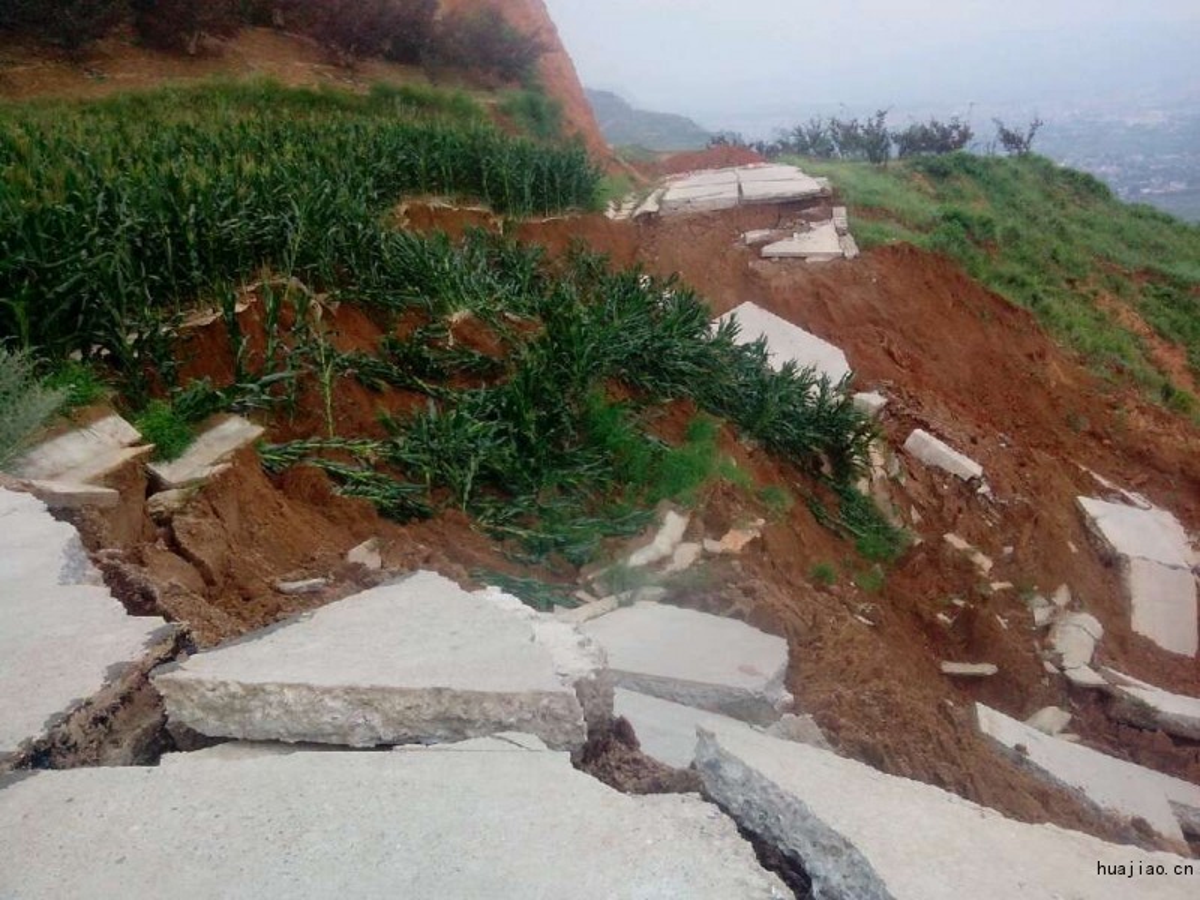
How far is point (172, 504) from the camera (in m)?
3.936
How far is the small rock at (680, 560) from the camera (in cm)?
518.0
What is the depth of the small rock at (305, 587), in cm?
379.1
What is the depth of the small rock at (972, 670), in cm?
614.1
